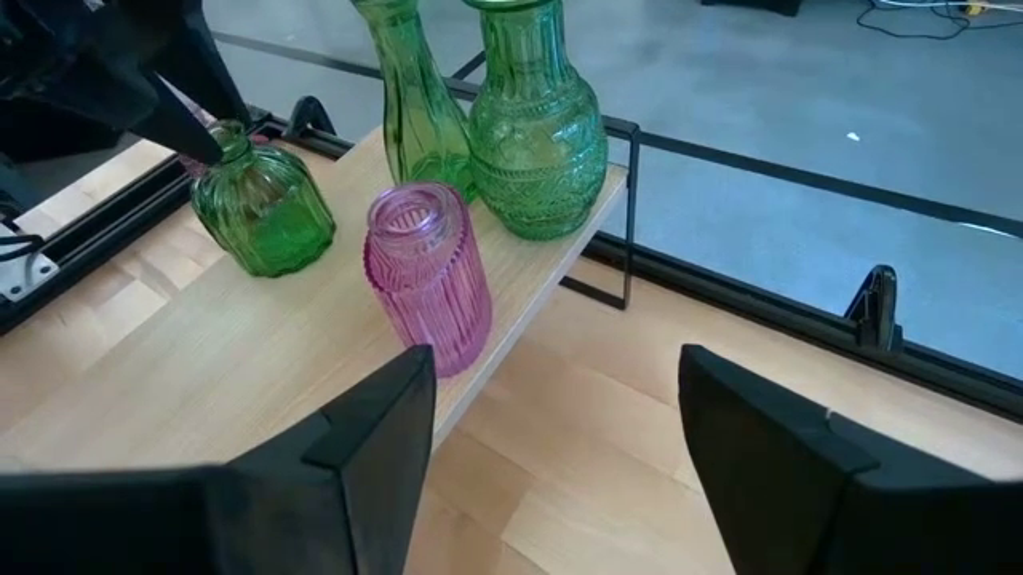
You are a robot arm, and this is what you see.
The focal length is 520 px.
Q: How far does the pink ribbed vase @ <421, 253> extend at its longest?
A: 0.091 meters
Q: What's the depth of the green vase @ <258, 202> in this frame?
A: 0.283 meters
Q: What is the distance between the camera and the pink ribbed vase @ <421, 253>?
A: 0.207 meters
